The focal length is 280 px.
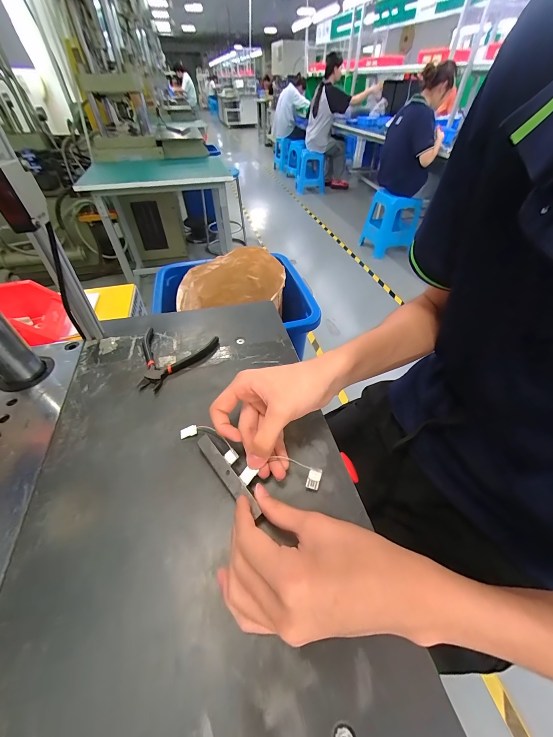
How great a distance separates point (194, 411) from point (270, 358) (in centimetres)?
12.8

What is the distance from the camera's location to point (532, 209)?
190 mm

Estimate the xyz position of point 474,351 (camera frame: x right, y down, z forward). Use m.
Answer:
(0.237, -0.021, 0.340)

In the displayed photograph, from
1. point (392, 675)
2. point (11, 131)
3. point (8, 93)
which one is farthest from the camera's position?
point (11, 131)

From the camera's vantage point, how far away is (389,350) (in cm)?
34.3

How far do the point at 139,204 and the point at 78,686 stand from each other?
261.5 centimetres

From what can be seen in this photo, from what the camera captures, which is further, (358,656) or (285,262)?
(285,262)

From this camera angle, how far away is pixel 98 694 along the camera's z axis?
0.181 m

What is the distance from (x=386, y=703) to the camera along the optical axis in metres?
0.180

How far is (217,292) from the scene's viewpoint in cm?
99.3

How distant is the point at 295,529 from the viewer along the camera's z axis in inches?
8.42

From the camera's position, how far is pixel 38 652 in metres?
0.192

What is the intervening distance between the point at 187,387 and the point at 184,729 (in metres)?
0.275

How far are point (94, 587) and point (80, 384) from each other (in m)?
0.232

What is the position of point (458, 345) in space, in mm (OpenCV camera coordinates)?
(232, -29, 360)

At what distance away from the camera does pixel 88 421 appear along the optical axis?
0.319m

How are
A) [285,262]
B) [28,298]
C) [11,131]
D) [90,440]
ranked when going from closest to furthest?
[90,440] → [28,298] → [285,262] → [11,131]

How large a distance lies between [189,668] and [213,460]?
0.141 metres

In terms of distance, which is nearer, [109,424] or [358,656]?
[358,656]

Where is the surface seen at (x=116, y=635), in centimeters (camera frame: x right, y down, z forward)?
(-11.4, 19.0, 20.0)

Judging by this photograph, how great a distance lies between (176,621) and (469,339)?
0.399 m

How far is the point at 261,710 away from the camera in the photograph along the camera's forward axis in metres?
0.177

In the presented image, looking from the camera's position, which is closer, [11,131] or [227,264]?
[227,264]
